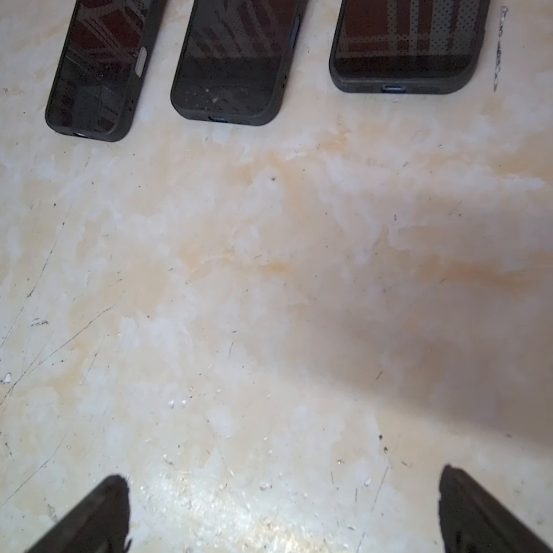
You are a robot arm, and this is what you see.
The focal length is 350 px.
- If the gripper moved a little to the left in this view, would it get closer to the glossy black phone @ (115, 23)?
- Yes.
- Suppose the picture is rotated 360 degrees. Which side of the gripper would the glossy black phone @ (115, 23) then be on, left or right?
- Left.
